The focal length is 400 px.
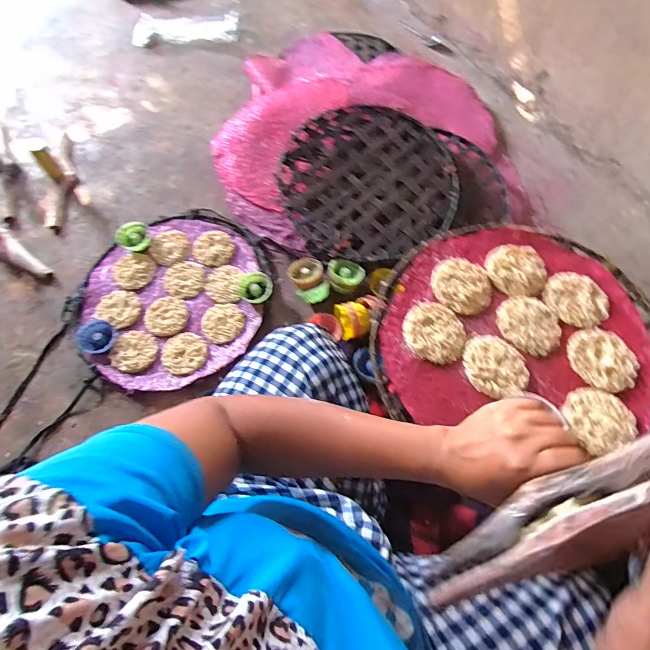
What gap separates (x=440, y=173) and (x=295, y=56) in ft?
1.775

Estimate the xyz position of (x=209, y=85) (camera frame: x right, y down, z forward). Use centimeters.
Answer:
(-30.4, -63.1, 105.8)

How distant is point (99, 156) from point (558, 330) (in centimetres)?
98.8

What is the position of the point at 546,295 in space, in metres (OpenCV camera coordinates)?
(0.299, -0.040, 0.541)

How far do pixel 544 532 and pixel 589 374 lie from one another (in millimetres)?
300

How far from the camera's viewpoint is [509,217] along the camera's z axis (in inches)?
33.11

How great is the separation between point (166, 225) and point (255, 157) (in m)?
0.245

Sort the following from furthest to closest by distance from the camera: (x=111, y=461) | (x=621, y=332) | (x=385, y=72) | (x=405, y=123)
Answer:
(x=385, y=72)
(x=405, y=123)
(x=621, y=332)
(x=111, y=461)

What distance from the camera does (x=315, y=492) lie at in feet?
1.605

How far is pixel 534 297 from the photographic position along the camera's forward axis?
20.98 inches

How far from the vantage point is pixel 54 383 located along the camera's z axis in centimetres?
68.4

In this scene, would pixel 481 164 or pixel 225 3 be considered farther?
pixel 225 3

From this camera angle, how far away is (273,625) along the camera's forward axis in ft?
0.802

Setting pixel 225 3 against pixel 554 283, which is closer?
pixel 554 283

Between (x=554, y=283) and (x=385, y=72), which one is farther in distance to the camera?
(x=385, y=72)

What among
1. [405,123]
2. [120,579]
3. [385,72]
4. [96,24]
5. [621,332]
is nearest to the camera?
[120,579]

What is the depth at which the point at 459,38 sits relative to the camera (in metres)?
1.095

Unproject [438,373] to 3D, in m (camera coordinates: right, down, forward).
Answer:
(0.140, 0.059, 0.495)

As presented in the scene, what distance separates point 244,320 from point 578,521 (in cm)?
59.4

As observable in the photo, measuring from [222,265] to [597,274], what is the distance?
631 mm

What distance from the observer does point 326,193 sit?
811mm

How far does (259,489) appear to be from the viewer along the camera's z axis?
1.566ft

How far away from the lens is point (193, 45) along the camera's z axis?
109.1 centimetres
